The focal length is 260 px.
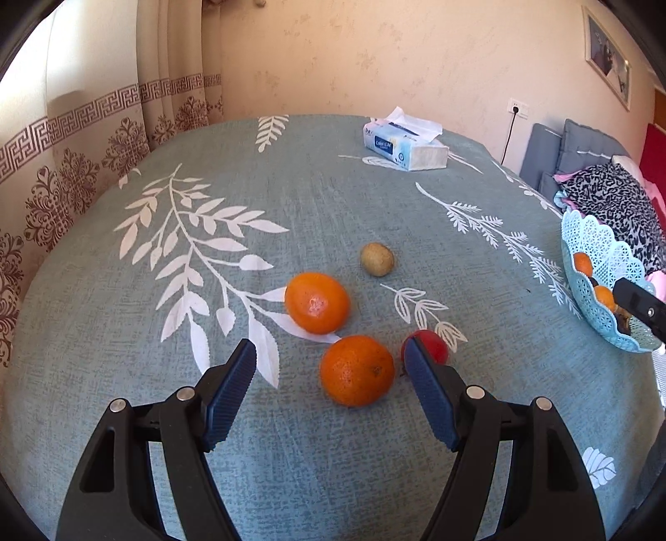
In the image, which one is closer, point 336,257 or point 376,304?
point 376,304

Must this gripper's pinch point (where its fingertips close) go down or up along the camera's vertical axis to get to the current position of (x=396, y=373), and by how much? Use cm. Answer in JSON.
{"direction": "down", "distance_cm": 2.4}

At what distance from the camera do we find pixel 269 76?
2.671 ft

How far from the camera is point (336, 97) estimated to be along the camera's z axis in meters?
0.916

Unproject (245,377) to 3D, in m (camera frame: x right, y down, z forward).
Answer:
(-0.034, 0.041, 0.093)

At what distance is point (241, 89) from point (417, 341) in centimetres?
117.1

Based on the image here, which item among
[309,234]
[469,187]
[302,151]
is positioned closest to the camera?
[309,234]

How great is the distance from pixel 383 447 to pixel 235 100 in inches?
47.61

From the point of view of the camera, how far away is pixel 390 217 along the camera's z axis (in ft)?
0.855

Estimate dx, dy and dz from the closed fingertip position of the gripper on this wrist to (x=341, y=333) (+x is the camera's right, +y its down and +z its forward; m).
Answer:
(0.007, 0.003, 0.033)

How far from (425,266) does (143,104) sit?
641mm

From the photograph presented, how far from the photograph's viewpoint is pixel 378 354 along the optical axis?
0.122 m

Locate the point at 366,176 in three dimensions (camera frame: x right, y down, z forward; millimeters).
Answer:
(48, -129, 318)

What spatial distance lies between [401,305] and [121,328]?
0.710ft

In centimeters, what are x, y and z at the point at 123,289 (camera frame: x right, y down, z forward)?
(-18.1, 1.2, 17.0)

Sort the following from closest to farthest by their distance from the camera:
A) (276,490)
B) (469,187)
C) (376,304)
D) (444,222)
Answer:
(276,490) → (376,304) → (444,222) → (469,187)

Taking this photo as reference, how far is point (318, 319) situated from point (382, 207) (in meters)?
0.172

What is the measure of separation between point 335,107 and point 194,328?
3.649ft

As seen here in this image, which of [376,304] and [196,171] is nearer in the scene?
[376,304]

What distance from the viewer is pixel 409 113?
3.243 ft

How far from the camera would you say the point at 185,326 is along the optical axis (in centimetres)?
15.7

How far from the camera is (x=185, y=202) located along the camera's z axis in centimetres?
26.3

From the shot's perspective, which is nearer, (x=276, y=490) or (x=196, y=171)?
(x=276, y=490)

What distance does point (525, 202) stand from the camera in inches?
13.01

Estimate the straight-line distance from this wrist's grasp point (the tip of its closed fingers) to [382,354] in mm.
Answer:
28

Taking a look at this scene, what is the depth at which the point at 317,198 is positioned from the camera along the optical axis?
0.278 metres

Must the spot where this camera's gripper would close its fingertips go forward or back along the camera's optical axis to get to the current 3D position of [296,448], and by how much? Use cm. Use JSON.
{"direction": "back", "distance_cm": 2.2}
